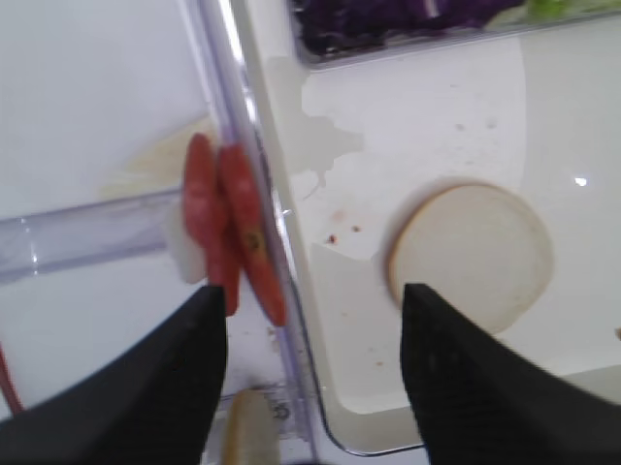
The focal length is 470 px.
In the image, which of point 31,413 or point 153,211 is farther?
point 153,211

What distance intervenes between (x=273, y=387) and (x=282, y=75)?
190 millimetres

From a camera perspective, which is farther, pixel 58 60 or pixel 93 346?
pixel 93 346

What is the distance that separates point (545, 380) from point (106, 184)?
0.24 metres

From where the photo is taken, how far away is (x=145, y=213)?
10.40 inches

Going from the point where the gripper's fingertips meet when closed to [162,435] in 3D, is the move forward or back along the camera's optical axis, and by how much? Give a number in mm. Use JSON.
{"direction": "back", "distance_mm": 47}

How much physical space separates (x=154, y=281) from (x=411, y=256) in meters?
0.15

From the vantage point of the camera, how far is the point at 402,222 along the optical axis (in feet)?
0.90

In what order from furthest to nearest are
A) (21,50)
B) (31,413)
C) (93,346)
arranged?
(93,346)
(21,50)
(31,413)

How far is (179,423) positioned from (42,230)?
0.22 m

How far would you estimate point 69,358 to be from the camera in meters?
0.29

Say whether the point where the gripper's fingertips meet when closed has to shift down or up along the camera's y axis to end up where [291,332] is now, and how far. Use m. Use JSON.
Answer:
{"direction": "down", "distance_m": 0.047}

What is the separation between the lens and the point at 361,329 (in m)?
0.29

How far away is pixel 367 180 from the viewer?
0.871ft

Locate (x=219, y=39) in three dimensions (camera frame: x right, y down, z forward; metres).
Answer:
(-0.046, -0.087, 0.241)

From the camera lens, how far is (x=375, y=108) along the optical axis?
25.5 cm

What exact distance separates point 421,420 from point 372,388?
21.2 cm

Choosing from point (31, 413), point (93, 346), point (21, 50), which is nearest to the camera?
point (31, 413)

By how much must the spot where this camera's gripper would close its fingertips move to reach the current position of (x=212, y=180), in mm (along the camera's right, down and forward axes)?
(-46, -41, 94)

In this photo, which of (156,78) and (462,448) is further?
(156,78)

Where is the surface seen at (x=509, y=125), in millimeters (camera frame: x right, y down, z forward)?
(108, -46, 261)

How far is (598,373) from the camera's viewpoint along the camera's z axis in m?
0.31

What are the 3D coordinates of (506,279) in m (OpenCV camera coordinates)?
(0.117, 0.042, 0.287)

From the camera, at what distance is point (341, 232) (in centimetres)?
27.3

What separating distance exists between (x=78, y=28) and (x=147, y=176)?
0.260 feet

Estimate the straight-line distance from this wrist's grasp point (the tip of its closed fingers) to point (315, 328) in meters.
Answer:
0.17

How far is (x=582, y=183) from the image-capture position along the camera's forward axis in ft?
0.90
